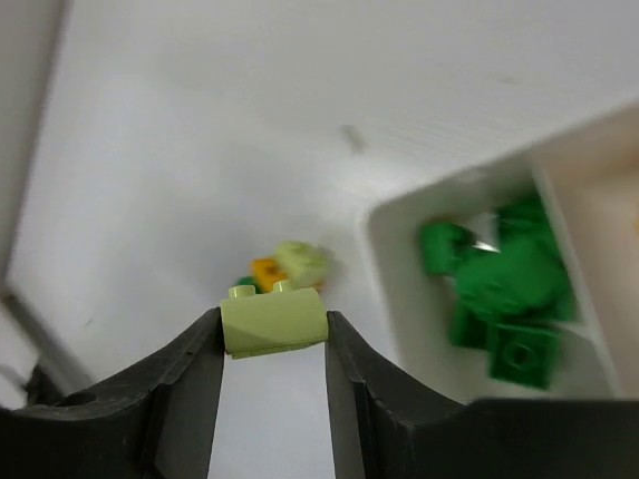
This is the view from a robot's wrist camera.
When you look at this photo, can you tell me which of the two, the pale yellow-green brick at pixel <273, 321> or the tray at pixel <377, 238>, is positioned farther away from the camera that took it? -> The tray
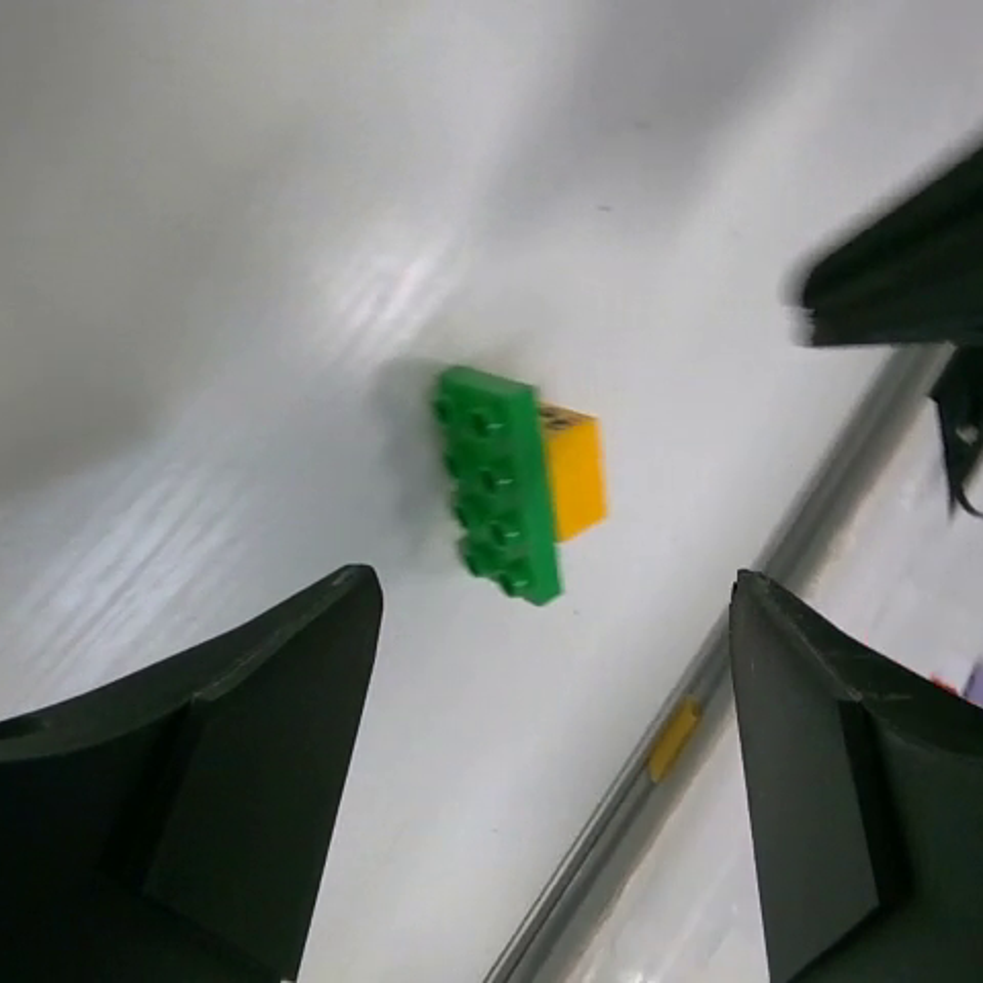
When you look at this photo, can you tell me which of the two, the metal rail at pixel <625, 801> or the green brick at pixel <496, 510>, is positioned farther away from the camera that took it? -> The metal rail
